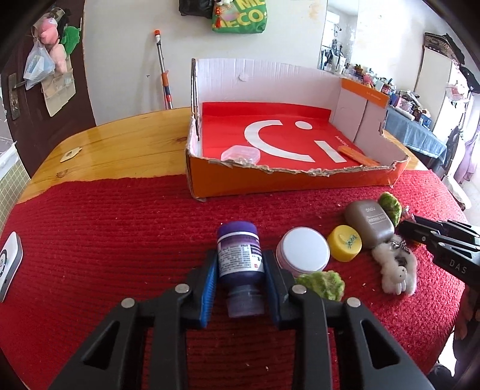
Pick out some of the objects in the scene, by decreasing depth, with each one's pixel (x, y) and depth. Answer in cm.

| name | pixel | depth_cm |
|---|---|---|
| orange cardboard box | [359, 111] | 24.1 |
| orange plastic strip | [360, 158] | 21.0 |
| green fuzzy object | [392, 207] | 14.3 |
| brown plastic case | [374, 227] | 12.7 |
| yellow round container | [344, 243] | 12.4 |
| clear plastic container | [301, 250] | 12.1 |
| green fuzzy object | [329, 285] | 9.1 |

